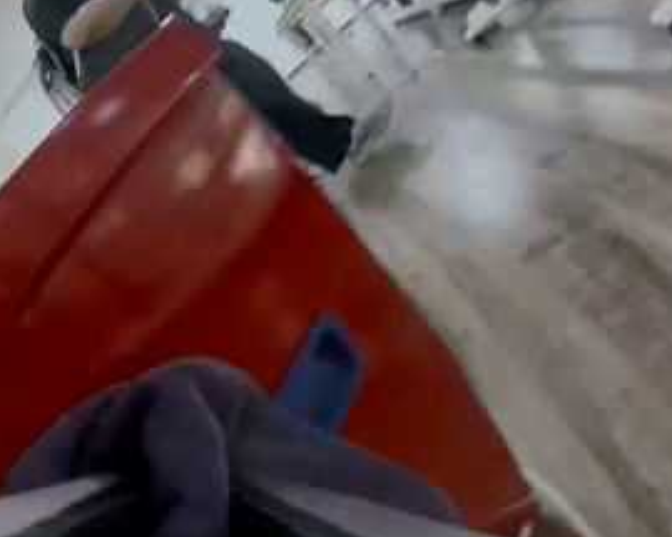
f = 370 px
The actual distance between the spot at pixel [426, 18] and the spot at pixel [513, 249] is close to 2760 millimetres.
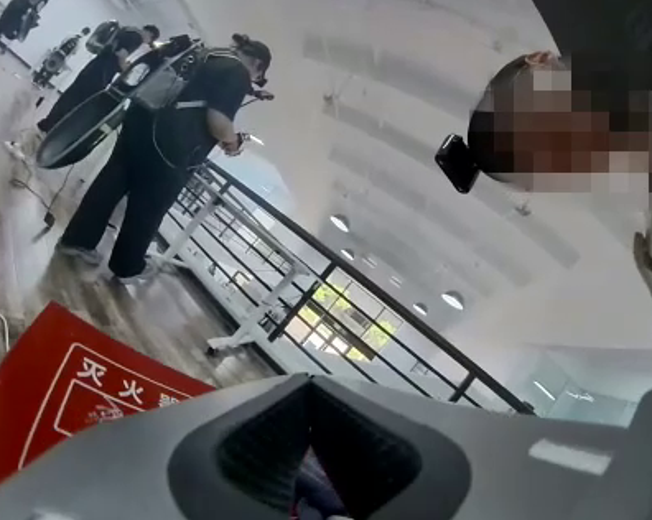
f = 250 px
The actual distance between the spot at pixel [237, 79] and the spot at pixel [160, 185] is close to 621 millimetres.
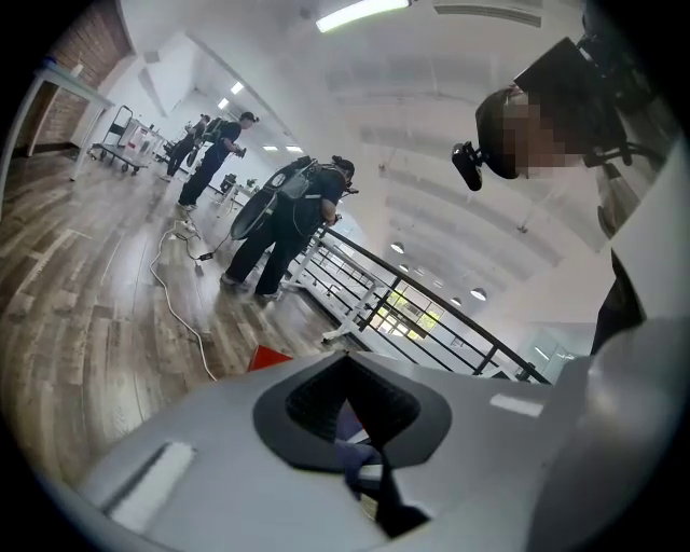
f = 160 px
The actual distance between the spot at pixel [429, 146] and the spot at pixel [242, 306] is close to 3922 millimetres.
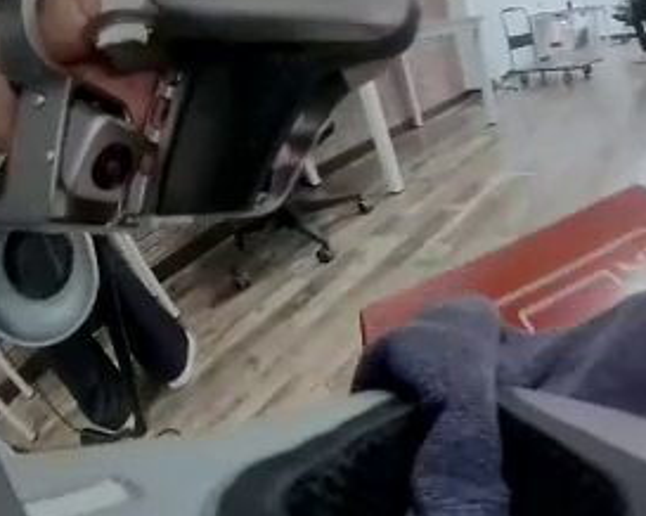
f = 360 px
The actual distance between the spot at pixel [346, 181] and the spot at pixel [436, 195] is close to 767 millimetres.
